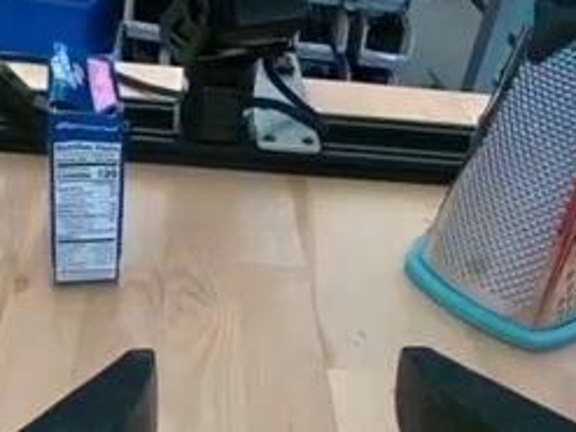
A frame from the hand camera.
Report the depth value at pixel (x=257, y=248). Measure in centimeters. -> 51.6 cm
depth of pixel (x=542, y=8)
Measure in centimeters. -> 34.1 cm
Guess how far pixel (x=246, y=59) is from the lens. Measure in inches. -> 22.2 in
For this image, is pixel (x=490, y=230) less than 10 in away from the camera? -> No
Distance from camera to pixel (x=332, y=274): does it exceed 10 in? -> Yes
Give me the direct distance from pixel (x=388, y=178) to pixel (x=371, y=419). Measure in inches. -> 10.0 in
